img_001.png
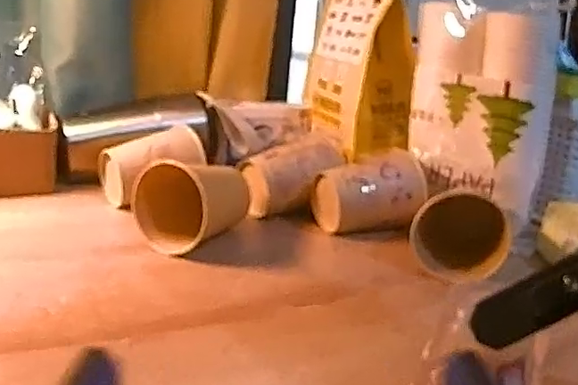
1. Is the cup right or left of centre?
right
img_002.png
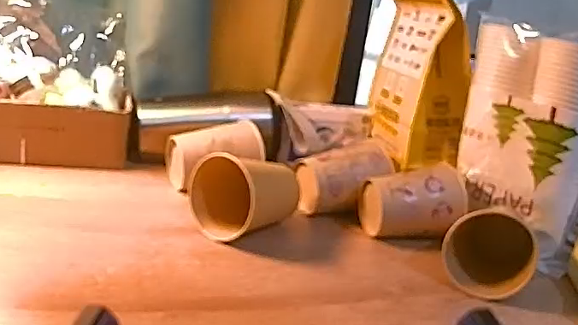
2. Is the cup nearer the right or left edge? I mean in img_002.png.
right
